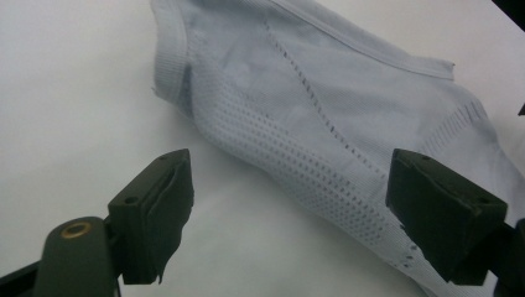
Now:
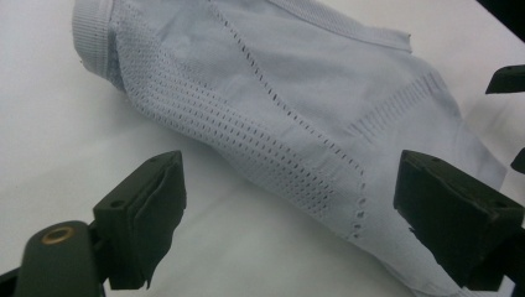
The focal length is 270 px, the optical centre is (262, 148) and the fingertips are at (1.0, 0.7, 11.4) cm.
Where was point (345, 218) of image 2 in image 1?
[397, 248]
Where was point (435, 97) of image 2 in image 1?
[474, 125]
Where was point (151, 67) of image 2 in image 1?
[216, 95]
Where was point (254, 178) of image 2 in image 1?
[311, 207]
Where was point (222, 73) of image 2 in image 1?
[283, 104]
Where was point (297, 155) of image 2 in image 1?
[356, 188]
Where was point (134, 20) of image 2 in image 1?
[201, 50]
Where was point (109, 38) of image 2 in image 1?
[185, 71]
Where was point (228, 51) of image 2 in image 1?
[289, 83]
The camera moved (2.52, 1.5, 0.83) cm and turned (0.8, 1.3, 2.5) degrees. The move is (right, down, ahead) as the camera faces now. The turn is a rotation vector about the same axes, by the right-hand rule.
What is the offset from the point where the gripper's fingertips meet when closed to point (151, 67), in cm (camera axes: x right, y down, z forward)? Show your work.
Match in image 1: (216, 95)
Lens distortion: small
Corrected for the turn = (216, 95) rotated by (-0.8, -1.3, -2.5) degrees = (208, 101)
Shift in x = 208 - 151 = 57 px
Pixels from centre = 208 - 262 = -54 px
Depth = (focal length × move right - pixels from centre × move ahead) / shift = (270 × 2.52 - (-54) × 0.83) / 57 = (680.4 - (-44.82)) / 57 = 725.22 / 57 = 12.7 cm
Right of the camera = (x - centre x) × depth / focal length = (151 - 262) × 12.7 / 270 = -5.2 cm
Down from the camera = (y - centre y) × depth / focal length = (67 - 148) × 12.7 / 270 = -3.8 cm
Offset = (right, down, depth) - fingertips = (-5.2, -3.8, 12.7) - (1.0, 0.7, 11.4) = (-6.2, -4.5, 1.3) cm
Would closing now pinch that exact spot? no
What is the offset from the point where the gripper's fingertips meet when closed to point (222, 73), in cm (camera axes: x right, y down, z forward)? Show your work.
Match in image 1: (283, 104)
Lens distortion: small
Corrected for the turn = (283, 104) rotated by (-0.8, -1.3, -2.5) degrees = (275, 107)
Shift in x = 275 - 222 = 53 px
Pixels from centre = 275 - 262 = 13 px
Depth = (focal length × move right - pixels from centre × move ahead) / shift = (270 × 2.52 - 13 × 0.83) / 53 = (680.4 - 10.79) / 53 = 669.61 / 53 = 12.6 cm
Right of the camera = (x - centre x) × depth / focal length = (222 - 262) × 12.6 / 270 = -1.9 cm
Down from the camera = (y - centre y) × depth / focal length = (73 - 148) × 12.6 / 270 = -3.5 cm
Offset = (right, down, depth) - fingertips = (-1.9, -3.5, 12.6) - (1.0, 0.7, 11.4) = (-2.9, -4.2, 1.2) cm
Would closing now pinch that exact spot? no
